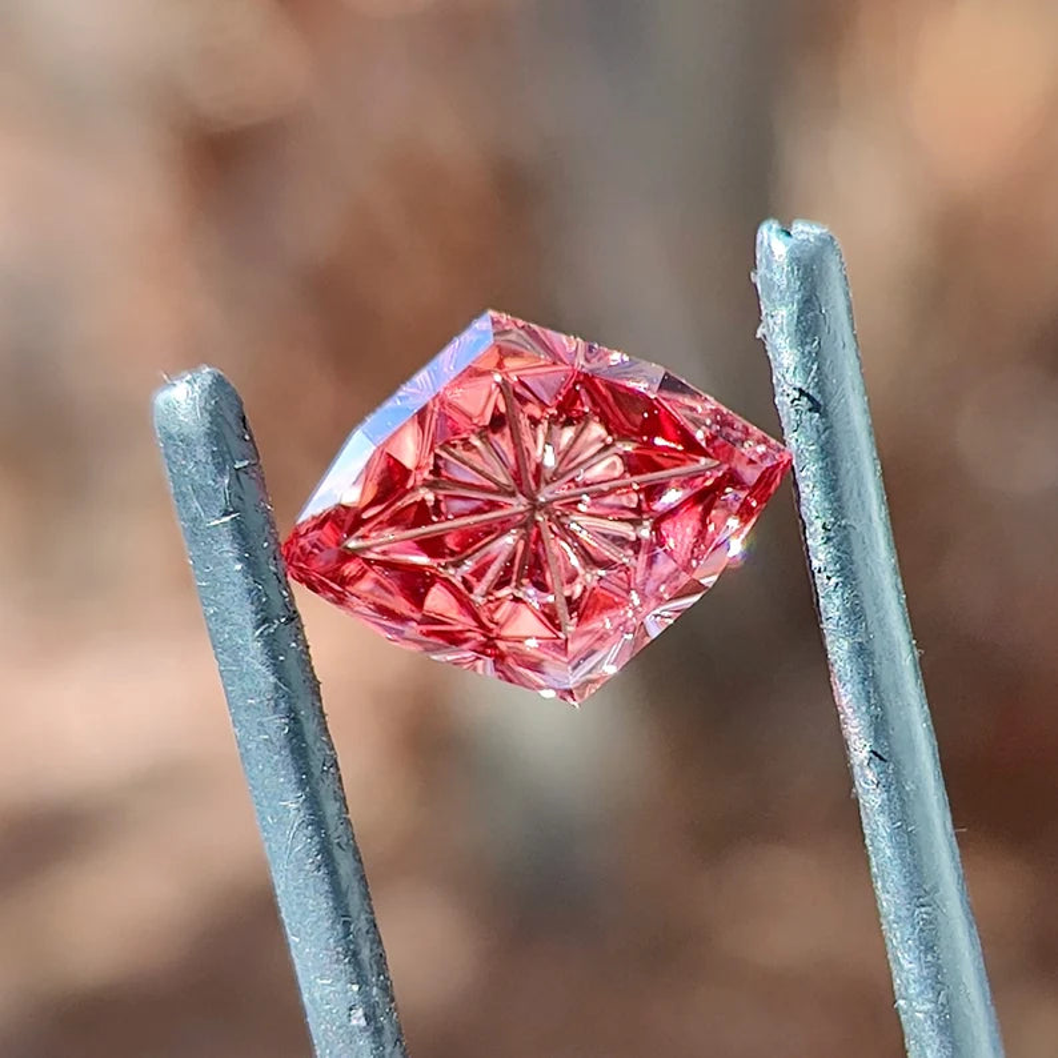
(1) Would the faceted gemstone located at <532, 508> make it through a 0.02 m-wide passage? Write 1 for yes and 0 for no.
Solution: 1
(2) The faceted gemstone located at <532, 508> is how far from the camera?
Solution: About 0.041 m
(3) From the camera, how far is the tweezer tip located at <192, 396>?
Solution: About 0.038 m
